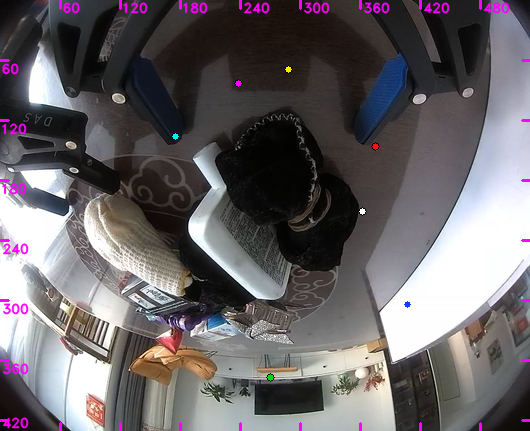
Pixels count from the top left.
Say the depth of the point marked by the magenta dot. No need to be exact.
Roughly 4 inches.
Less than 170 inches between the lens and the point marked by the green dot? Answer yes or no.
Yes.
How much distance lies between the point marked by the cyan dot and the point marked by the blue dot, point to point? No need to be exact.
Roughly 14 inches.
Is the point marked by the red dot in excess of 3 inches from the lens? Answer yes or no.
Yes.
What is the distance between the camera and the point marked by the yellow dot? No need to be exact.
Roughly 4 inches.
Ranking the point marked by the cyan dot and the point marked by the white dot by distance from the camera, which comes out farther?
The point marked by the white dot.
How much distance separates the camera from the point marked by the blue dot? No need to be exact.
Roughly 9 inches.
